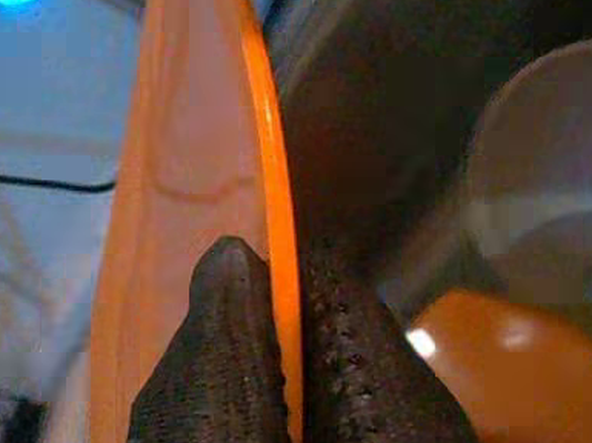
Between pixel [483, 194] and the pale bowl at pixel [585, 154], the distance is 6.0 centimeters.
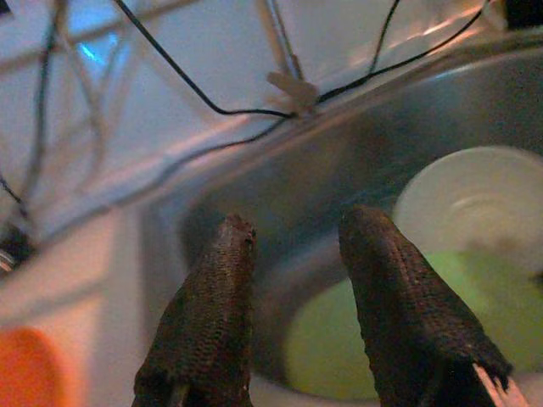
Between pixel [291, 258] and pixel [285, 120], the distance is 20.5 centimeters.
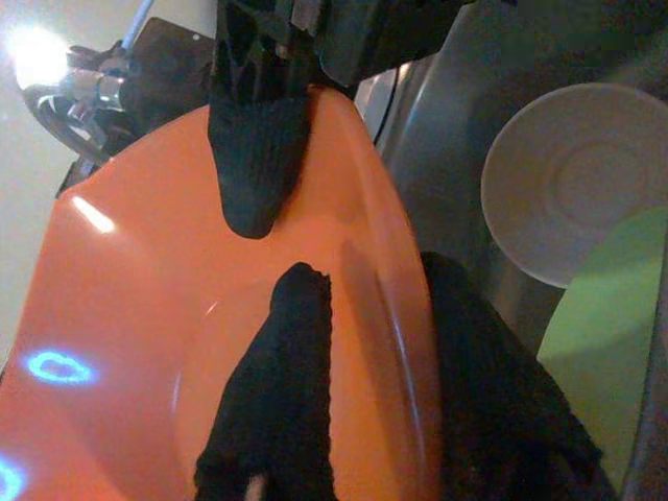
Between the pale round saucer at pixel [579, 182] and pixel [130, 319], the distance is 37.4 centimeters.
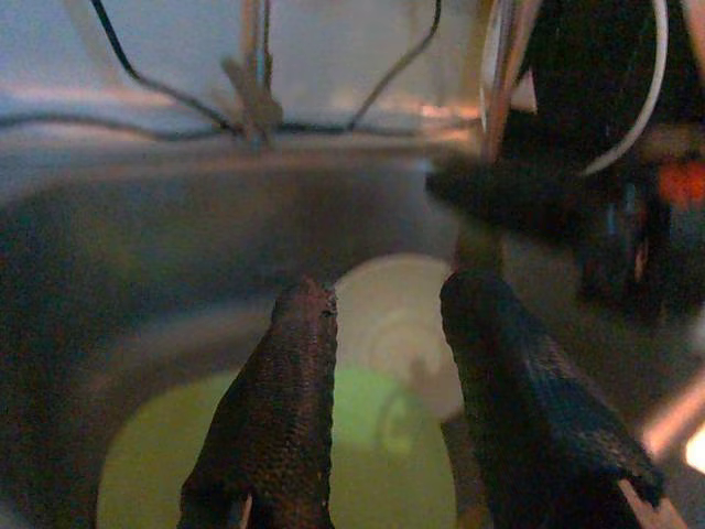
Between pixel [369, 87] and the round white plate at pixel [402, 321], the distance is 31.3 centimeters.
